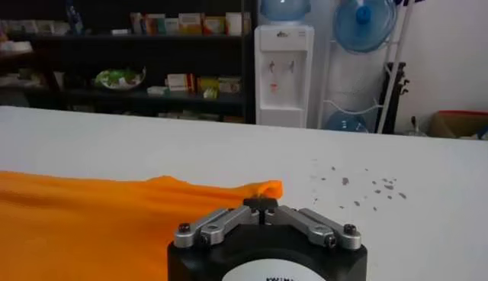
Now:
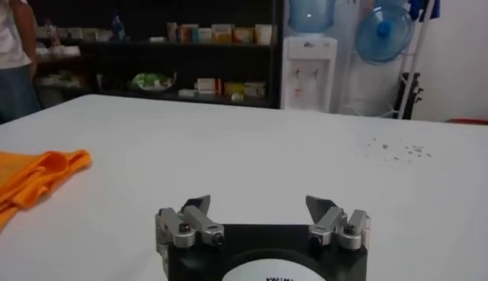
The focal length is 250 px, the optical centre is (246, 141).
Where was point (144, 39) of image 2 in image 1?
[106, 32]
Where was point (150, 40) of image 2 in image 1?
[112, 32]
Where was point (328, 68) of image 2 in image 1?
[305, 60]
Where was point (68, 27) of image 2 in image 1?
[20, 19]
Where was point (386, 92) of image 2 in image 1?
[371, 83]
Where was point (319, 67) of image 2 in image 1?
[295, 59]
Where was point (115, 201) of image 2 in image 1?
out of view
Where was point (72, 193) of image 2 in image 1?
out of view
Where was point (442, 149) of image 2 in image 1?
[424, 182]
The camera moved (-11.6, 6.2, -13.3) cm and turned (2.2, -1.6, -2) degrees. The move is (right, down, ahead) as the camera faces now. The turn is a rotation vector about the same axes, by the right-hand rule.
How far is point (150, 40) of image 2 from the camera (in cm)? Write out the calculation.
Match in image 1: (112, 32)
Lens distortion: small
Corrected for the turn = (112, 32) rotated by (-2.2, 1.6, 2) degrees = (126, 40)
Disparity in x = 126 − 150 = -24 px
Pixels from centre = 126 − 246 = -120 px
Depth = (focal length × move right − pixels from centre × move ahead) / disparity = (250 × (-11.6) − (-120) × (-13.3)) / (-24) = (-2900 − 1596) / (-24) = -4496 / (-24) = 187.3 cm
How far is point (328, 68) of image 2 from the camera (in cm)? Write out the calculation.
Match in image 1: (305, 60)
Lens distortion: small
Corrected for the turn = (305, 60) rotated by (-2.2, 1.6, 2) degrees = (314, 72)
Disparity in x = 314 − 328 = -14 px
Pixels from centre = 314 − 246 = 68 px
Depth = (focal length × move right − pixels from centre × move ahead) / disparity = (250 × (-11.6) − 68 × (-13.3)) / (-14) = (-2900 − (-904.4)) / (-14) = -1995.6 / (-14) = 142.5 cm
